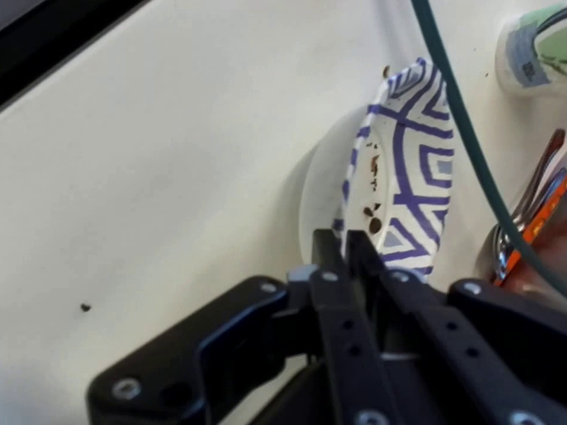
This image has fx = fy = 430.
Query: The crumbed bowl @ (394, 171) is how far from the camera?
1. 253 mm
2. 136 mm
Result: 1
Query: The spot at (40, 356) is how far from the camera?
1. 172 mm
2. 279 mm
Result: 1
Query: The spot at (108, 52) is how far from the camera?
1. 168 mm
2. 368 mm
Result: 1
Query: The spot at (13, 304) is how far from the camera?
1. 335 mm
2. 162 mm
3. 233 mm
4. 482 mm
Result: 2
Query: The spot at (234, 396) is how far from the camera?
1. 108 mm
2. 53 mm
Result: 1
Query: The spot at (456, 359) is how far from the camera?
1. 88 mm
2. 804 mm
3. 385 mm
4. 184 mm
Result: 1
